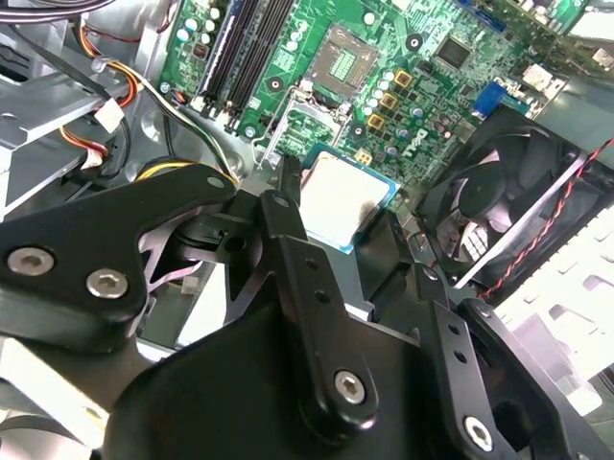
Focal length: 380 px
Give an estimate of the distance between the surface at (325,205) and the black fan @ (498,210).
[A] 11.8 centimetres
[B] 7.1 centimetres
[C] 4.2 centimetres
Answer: [A] 11.8 centimetres
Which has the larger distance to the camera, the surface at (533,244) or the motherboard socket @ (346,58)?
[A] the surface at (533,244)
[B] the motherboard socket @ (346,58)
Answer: [B] the motherboard socket @ (346,58)
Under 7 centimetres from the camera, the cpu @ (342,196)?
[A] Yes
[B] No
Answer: [B] No
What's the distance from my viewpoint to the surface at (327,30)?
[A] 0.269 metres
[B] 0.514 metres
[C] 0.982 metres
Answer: [A] 0.269 metres
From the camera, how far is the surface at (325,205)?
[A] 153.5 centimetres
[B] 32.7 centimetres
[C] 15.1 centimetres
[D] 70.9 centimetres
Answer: [C] 15.1 centimetres
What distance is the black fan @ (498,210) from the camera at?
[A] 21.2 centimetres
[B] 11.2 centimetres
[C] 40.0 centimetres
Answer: [A] 21.2 centimetres
